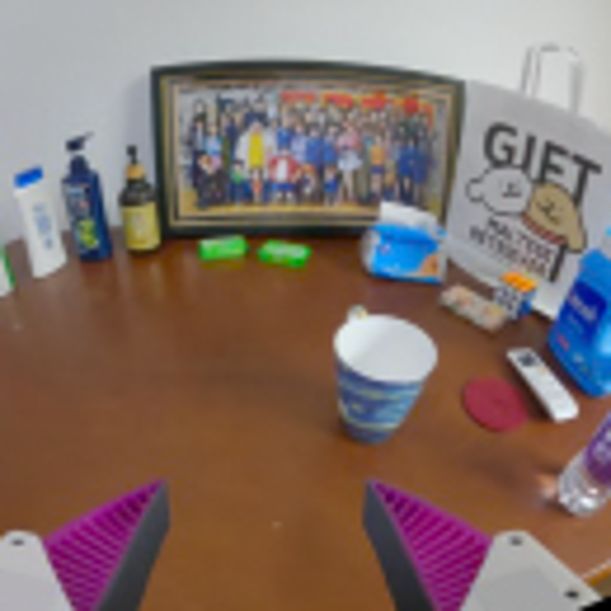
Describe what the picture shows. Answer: A gripper with two magenta-lined fingers faces a brown table holding a patterned mug, bottles, a framed group photo, a gift bag and other small items.
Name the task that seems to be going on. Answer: Possibly reaching for an object on the table
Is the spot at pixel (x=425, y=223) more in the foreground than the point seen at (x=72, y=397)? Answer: no
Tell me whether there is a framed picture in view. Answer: Yes, there is.
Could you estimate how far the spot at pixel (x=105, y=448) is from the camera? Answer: approx. 14.7 in
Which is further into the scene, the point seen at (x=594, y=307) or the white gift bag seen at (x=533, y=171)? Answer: the white gift bag
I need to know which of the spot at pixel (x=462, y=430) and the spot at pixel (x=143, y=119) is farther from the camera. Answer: the spot at pixel (x=143, y=119)
